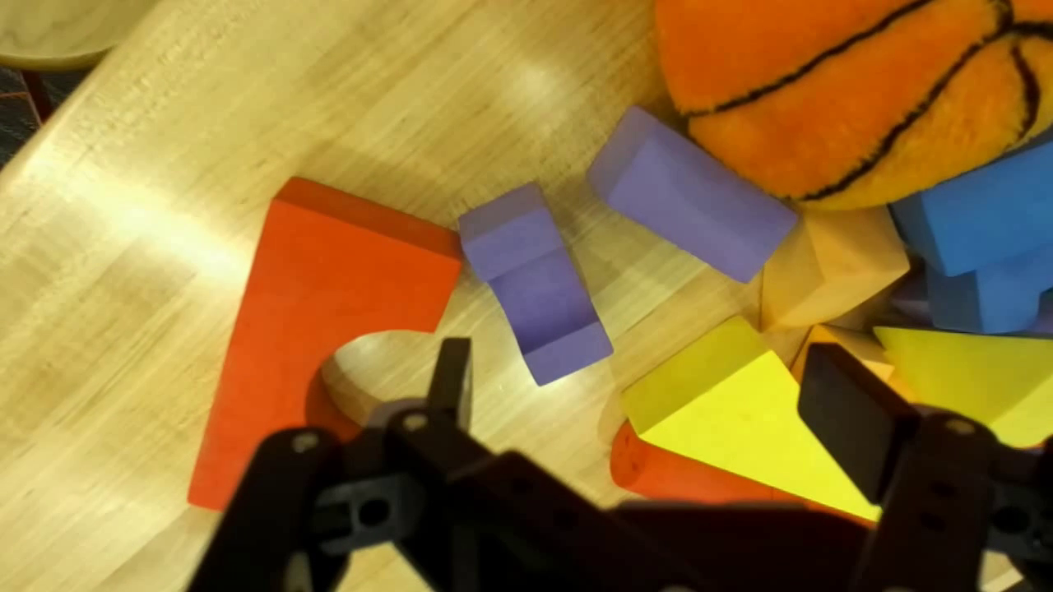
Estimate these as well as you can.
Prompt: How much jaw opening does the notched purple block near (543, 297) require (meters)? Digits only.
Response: 0.036

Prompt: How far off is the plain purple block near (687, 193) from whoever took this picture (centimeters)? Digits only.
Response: 23.3

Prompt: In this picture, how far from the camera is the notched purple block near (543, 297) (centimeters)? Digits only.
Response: 26.3

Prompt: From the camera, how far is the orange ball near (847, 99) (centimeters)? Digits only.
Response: 17.1

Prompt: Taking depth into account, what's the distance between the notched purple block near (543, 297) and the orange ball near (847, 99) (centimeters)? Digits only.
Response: 13.6

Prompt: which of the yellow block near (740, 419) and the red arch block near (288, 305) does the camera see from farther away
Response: yellow block

